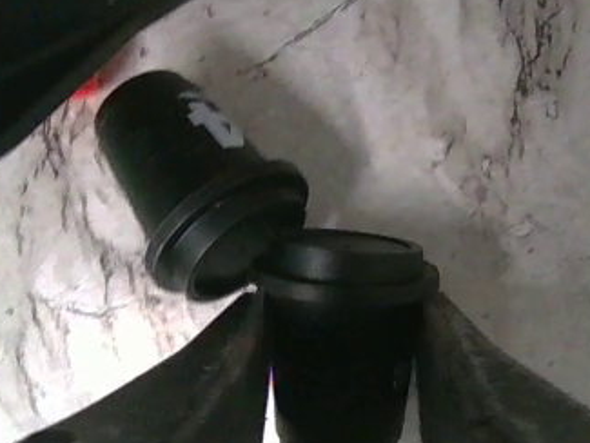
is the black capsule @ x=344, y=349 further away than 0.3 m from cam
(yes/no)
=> No
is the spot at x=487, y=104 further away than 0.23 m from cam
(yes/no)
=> No
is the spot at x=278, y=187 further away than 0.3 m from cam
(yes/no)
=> No
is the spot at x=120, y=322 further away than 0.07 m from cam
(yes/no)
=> Yes
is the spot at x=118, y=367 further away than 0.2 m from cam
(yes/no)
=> No
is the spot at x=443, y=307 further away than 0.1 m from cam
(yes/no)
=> Yes
